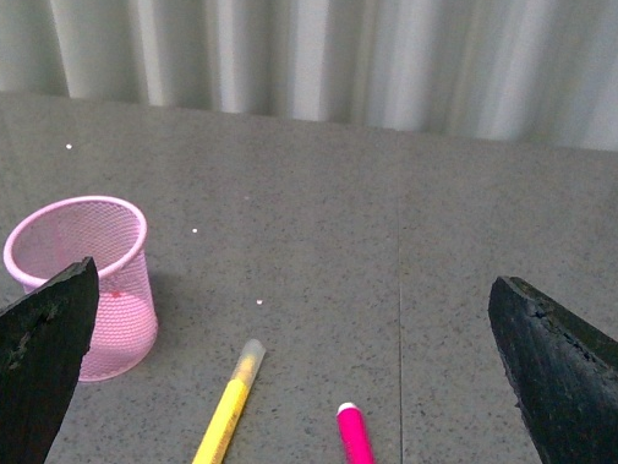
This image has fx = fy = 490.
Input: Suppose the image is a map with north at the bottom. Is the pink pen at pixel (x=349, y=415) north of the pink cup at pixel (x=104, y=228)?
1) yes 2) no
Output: 1
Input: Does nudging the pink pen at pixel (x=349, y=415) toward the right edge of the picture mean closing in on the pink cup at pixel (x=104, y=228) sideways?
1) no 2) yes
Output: 1
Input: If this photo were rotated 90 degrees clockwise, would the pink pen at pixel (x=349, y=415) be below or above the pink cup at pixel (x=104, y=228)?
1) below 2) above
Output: 1
